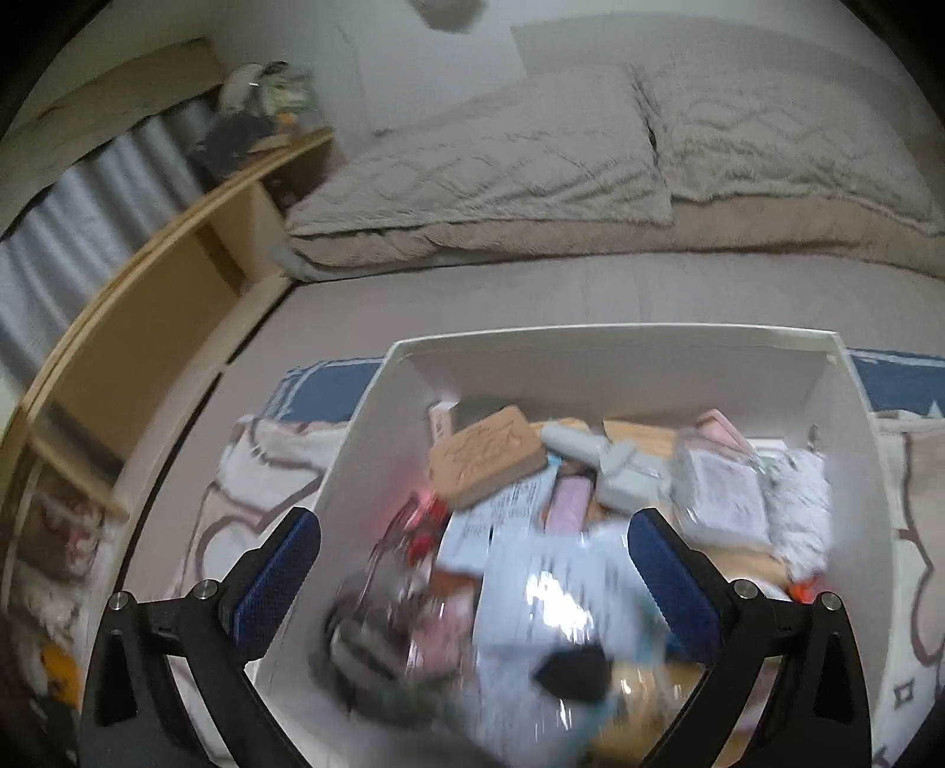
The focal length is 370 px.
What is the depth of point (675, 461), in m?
0.18
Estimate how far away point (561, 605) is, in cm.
15.2
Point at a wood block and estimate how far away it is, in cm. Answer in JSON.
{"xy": [490, 454], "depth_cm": 23.7}
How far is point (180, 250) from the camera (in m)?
0.63
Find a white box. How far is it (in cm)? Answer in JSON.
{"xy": [779, 382], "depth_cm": 17.5}
